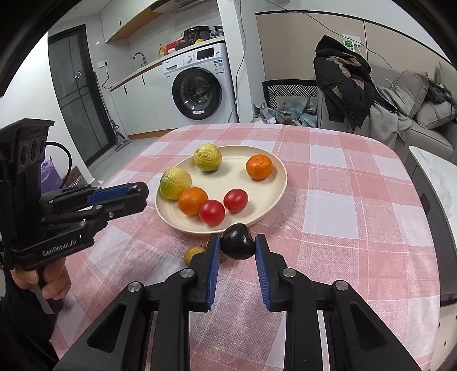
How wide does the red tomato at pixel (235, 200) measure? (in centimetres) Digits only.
3.0

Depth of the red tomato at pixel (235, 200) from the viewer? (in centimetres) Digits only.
21.2

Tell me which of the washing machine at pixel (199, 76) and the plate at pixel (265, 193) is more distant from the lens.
washing machine

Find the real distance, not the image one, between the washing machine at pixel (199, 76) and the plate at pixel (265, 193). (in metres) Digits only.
1.306

